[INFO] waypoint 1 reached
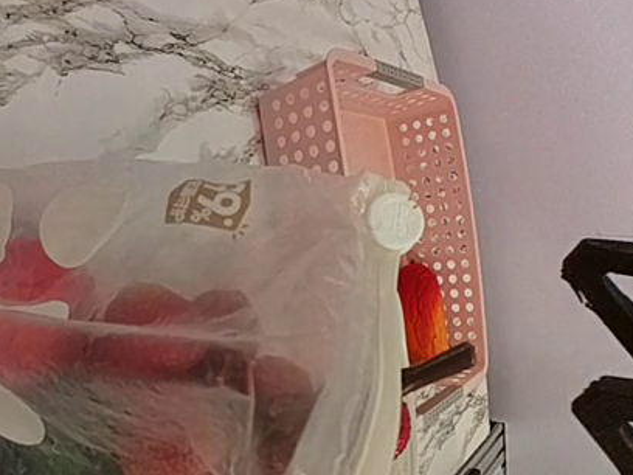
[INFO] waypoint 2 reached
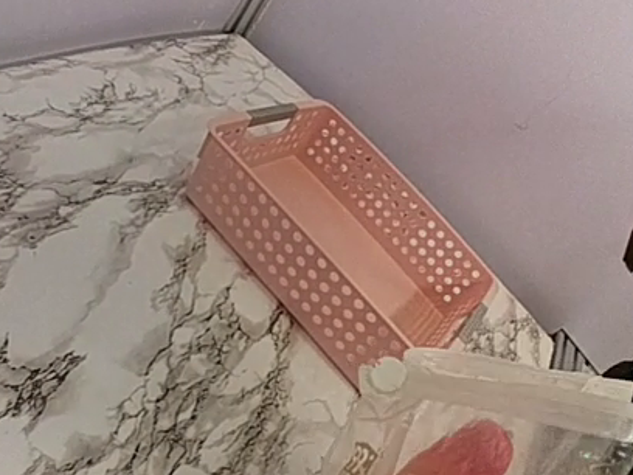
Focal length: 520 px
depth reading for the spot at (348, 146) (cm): 60.8
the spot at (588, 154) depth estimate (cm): 66.6
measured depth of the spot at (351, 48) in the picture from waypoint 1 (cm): 53.6
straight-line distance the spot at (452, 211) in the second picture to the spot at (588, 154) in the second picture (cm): 23.0
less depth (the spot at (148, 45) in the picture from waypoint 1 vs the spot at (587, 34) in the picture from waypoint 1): spot at (148, 45) in the picture from waypoint 1
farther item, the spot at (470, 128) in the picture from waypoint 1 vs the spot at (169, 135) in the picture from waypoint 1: spot at (470, 128) in the picture from waypoint 1
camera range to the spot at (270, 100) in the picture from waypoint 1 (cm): 40.4
